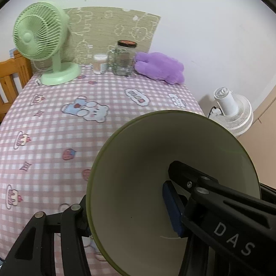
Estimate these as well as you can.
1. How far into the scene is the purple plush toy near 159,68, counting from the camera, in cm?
47.6 cm
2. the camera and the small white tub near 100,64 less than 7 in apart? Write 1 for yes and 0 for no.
0
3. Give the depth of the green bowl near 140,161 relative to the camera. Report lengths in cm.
10.7 cm
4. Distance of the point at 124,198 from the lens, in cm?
9.4 cm
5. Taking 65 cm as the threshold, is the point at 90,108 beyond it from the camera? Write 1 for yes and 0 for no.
0
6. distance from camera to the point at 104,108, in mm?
350 mm
